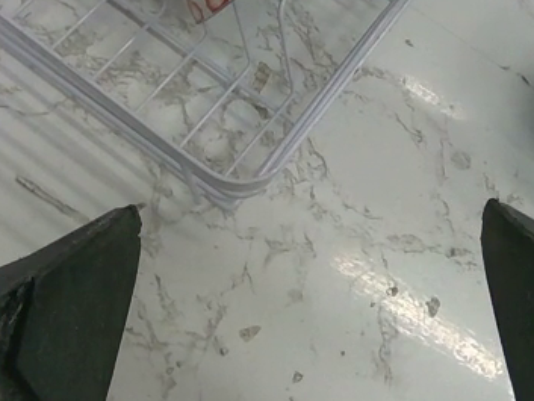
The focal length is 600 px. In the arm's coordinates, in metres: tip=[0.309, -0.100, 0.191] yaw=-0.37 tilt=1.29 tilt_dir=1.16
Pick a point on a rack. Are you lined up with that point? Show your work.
Rack: at (221, 97)
Spot straight below the gripper: (263, 314)
Offset right in the picture ≈ -0.029 m
Offset up in the picture ≈ 0.113 m
Picture right, in the arm's axes = (cos(yaw), sin(yaw)) = (cos(-0.37), sin(-0.37)) = (0.932, -0.362)
Picture up, in the arm's axes = (-sin(yaw), cos(yaw)) = (0.362, 0.932)
Move = offset right × picture right + offset up × picture up = -0.029 × (0.932, -0.362) + 0.113 × (0.362, 0.932) = (0.014, 0.116) m
Goal = tip + move = (0.309, -0.100) + (0.014, 0.116) = (0.323, 0.016) m
Distance to move = √(0.014² + 0.116²) = 0.117 m
Lined up (within 0.02 m)? 0.117 ≥ 0.02, so no
